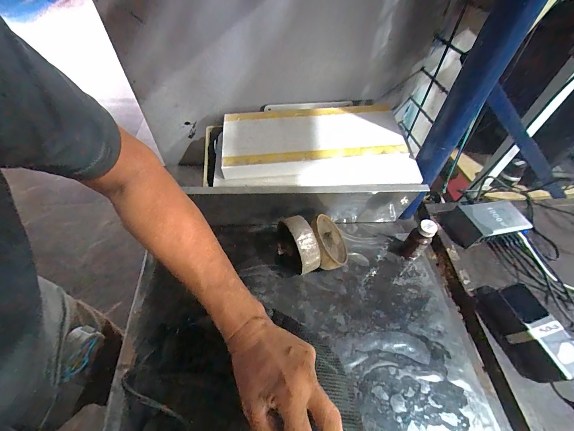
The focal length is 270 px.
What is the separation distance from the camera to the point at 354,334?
0.44 metres

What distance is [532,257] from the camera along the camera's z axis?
50.5cm

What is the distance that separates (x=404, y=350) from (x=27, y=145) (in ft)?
1.68

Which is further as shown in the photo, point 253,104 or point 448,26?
point 253,104

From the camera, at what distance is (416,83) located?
1.656 feet

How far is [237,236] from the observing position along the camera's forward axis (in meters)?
0.55

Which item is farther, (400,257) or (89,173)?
(400,257)

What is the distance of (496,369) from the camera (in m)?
0.41

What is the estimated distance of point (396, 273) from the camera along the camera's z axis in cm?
50.4

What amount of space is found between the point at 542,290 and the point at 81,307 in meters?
0.84

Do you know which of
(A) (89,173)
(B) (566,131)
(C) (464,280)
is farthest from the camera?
(B) (566,131)

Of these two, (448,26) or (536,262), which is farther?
(536,262)

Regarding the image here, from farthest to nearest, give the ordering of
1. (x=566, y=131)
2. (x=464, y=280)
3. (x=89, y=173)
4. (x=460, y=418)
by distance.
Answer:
(x=566, y=131), (x=464, y=280), (x=460, y=418), (x=89, y=173)

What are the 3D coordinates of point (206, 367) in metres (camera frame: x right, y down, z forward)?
(-0.117, 0.220, 0.396)

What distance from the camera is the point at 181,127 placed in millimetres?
555

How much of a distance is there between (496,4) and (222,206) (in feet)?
1.63

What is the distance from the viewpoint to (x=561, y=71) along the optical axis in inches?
17.55

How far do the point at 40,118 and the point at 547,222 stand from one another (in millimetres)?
811

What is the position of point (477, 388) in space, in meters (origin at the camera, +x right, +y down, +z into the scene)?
(0.275, 0.250, 0.396)

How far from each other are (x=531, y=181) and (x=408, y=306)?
499mm

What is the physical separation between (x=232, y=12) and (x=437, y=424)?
0.67m

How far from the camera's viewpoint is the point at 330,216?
532 millimetres

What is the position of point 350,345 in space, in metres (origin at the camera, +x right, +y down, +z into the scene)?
(0.099, 0.203, 0.429)
